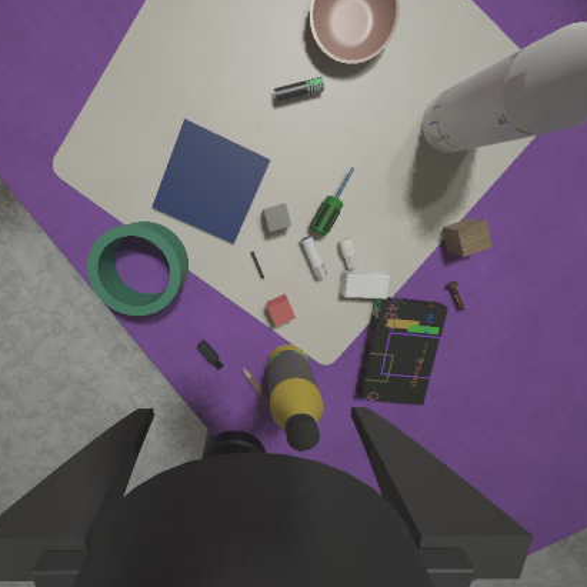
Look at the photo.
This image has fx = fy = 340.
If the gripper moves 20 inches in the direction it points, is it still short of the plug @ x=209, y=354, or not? no
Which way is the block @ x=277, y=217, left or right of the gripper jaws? right
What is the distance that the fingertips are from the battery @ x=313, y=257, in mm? 262
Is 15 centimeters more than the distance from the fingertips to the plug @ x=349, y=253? no
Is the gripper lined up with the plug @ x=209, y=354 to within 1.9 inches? no
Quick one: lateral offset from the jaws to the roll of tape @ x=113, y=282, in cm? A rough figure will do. left by 16
